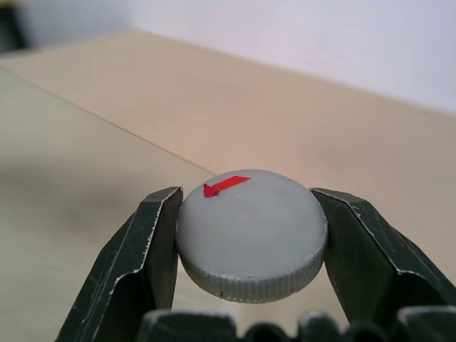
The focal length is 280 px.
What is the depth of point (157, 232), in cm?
7.0
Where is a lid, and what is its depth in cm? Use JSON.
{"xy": [251, 234], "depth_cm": 8.2}
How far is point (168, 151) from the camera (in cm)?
36.3
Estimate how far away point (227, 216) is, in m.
0.087
